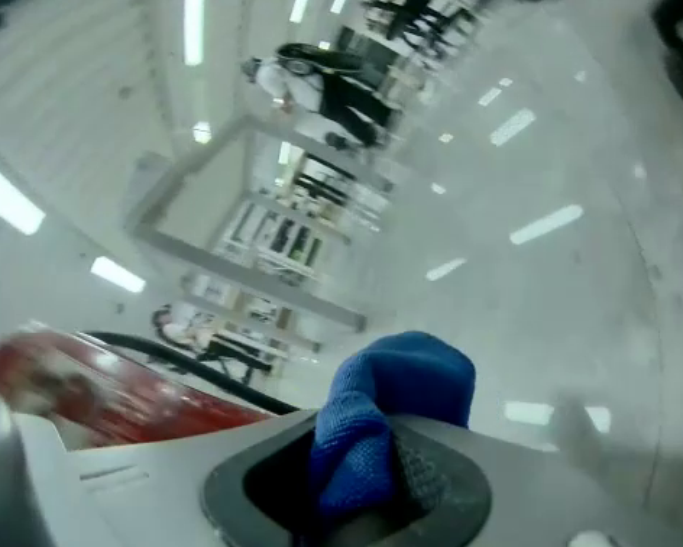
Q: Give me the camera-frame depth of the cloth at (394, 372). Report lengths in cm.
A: Approximately 9.7 cm.
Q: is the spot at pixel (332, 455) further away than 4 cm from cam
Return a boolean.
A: True
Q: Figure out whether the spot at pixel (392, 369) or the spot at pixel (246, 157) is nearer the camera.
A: Should be the spot at pixel (392, 369).
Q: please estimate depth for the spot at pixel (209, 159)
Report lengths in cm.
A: The spot at pixel (209, 159) sits about 70.1 cm away.
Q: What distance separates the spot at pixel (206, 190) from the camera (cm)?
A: The spot at pixel (206, 190) sits about 81.3 cm away.
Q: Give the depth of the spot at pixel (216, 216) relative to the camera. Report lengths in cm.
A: 105.3 cm, roughly.
